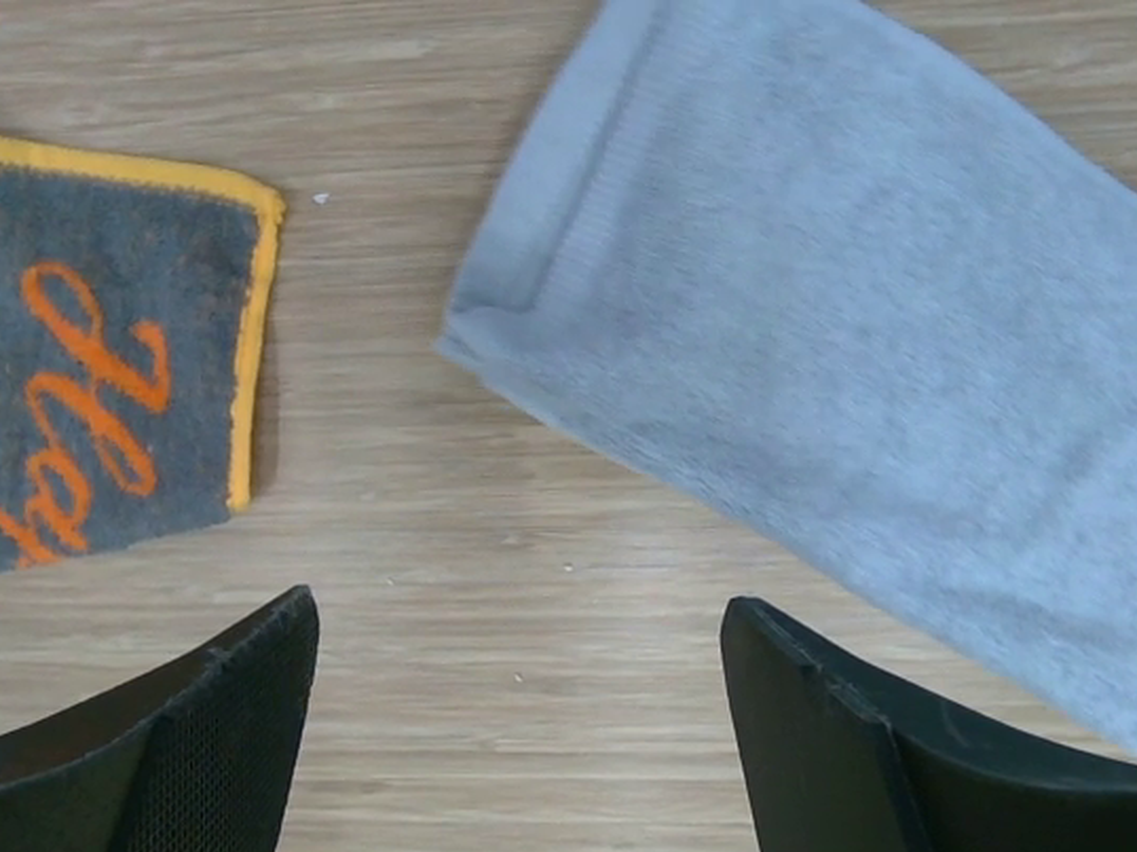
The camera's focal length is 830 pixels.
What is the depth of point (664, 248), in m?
0.229
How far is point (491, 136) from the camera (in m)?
0.237
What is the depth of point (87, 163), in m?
0.243
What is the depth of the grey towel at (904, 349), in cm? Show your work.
Real span: about 13.1 cm
Edges: (793, 549), (1034, 119)
Span in pixels = sqrt((1034 - 793)^2 + (549 - 119)^2) = 493 px
Distance = focal length * real span / span in pixels = 830 * 13.1 / 493 = 22.1 cm
